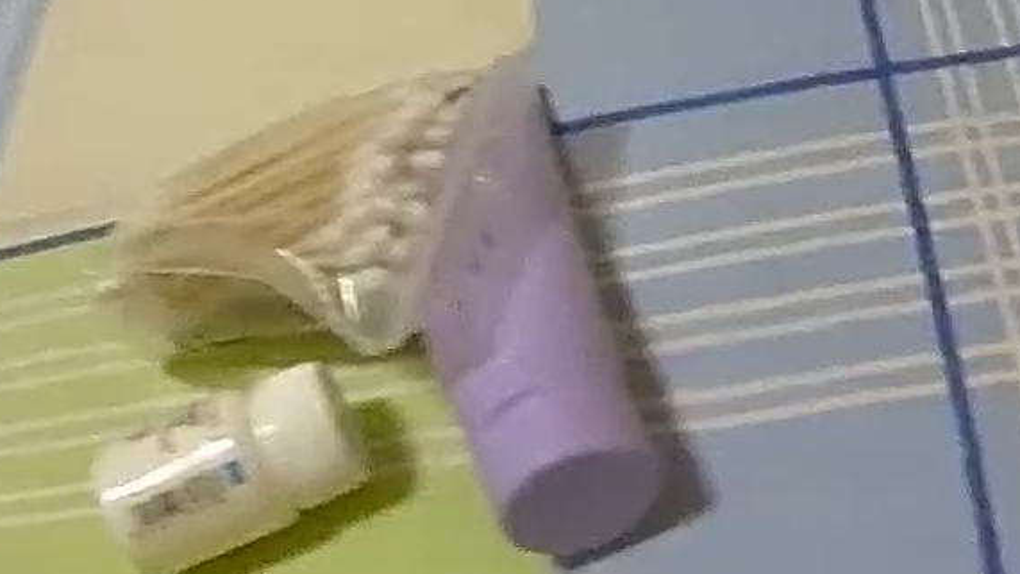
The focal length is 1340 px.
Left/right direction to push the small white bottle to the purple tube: right.
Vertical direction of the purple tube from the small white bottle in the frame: up
